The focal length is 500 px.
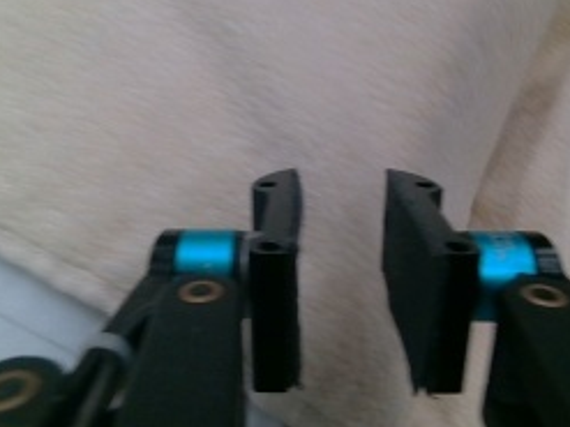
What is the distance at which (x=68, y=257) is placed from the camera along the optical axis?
0.405 feet

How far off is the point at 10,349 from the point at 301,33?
0.392ft

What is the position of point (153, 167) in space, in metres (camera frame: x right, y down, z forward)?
(-0.034, -0.012, 0.129)

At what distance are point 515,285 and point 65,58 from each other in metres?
0.140

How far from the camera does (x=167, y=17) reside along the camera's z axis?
159 mm

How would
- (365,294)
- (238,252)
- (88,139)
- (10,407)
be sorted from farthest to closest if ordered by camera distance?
(88,139)
(365,294)
(238,252)
(10,407)

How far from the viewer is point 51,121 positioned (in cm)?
14.1

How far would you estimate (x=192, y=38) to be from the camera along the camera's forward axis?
0.156 metres

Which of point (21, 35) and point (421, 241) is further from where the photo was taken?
point (21, 35)

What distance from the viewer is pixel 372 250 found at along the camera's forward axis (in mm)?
123

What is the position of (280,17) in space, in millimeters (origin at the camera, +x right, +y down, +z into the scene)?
(-1, -64, 160)

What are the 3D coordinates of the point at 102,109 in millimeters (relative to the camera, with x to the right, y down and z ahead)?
(-53, -30, 144)

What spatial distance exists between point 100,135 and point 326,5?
0.277 feet

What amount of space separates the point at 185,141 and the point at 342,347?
0.214 ft

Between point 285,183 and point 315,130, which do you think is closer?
point 285,183

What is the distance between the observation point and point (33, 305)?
118mm

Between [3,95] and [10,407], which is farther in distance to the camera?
[3,95]

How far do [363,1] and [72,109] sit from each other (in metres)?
0.100

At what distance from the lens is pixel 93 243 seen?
126 millimetres

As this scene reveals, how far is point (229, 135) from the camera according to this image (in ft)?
0.435

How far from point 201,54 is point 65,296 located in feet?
0.266

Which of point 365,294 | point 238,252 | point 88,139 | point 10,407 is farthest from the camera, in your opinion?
point 88,139

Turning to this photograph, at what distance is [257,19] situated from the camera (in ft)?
0.521
